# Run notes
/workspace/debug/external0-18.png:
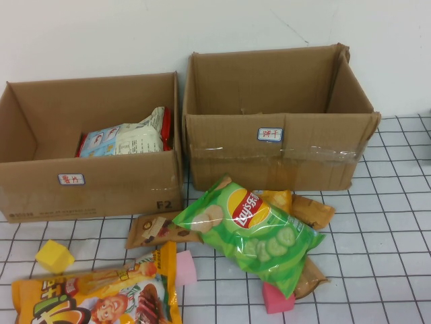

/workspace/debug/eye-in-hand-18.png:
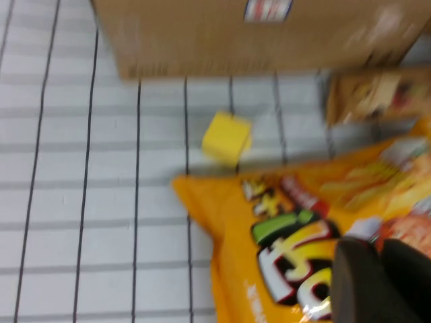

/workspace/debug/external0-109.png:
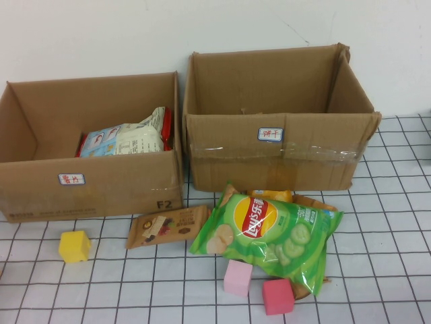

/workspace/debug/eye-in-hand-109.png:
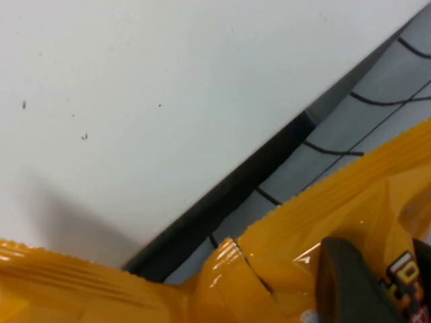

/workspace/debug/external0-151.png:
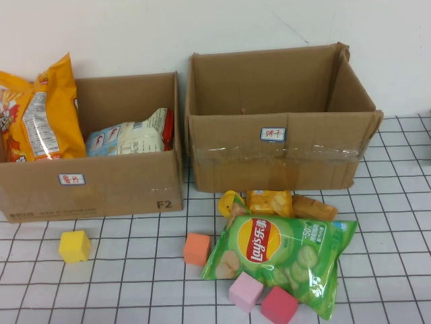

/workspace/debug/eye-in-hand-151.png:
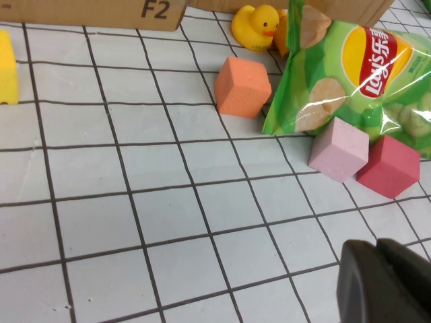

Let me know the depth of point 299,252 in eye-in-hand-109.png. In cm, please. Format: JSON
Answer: {"value_cm": 12}
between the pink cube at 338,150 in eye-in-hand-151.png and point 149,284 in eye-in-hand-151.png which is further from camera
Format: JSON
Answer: {"value": "pink cube at 338,150 in eye-in-hand-151.png"}
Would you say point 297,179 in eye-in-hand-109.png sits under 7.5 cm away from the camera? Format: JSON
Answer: {"value": false}
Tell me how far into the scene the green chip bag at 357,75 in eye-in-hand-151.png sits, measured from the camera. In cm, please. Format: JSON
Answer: {"value_cm": 35}
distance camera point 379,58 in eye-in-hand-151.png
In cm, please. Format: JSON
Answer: {"value_cm": 35}
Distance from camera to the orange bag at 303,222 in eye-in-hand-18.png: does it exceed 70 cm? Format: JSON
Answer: {"value": false}
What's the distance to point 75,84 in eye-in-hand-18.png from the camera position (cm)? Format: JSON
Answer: {"value_cm": 44}
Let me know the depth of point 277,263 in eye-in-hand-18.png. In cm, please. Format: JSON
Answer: {"value_cm": 30}
